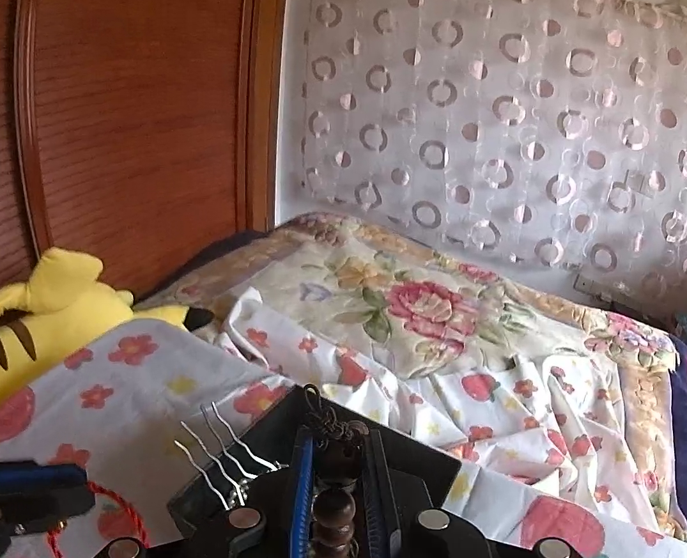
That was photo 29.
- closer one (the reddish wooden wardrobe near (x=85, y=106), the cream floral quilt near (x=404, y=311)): the reddish wooden wardrobe
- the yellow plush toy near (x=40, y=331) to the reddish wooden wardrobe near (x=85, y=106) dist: 0.495 m
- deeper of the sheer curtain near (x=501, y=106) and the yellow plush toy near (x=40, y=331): the sheer curtain
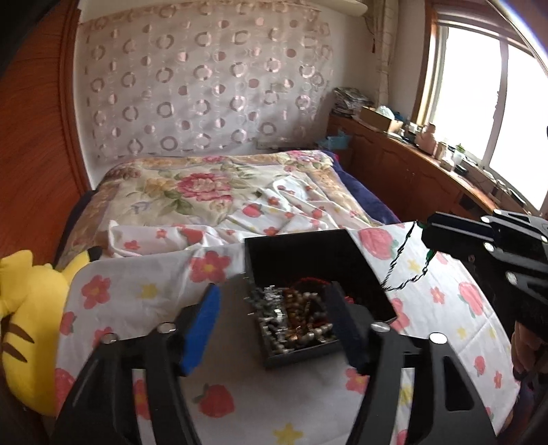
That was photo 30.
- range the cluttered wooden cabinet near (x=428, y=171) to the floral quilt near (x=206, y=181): 1.359 m
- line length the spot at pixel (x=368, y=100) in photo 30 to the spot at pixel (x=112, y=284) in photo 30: 2.311 m
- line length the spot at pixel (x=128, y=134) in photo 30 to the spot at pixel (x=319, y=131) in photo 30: 1.877 m
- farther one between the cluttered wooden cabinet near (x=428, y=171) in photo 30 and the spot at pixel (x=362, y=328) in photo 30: the cluttered wooden cabinet near (x=428, y=171) in photo 30
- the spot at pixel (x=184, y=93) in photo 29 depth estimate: 0.927 m
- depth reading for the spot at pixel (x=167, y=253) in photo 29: 1.048 m
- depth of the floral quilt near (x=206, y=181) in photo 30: 0.963 m
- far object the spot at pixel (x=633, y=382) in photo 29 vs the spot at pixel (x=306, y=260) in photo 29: the spot at pixel (x=306, y=260) in photo 29
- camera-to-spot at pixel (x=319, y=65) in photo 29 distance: 1.931 m
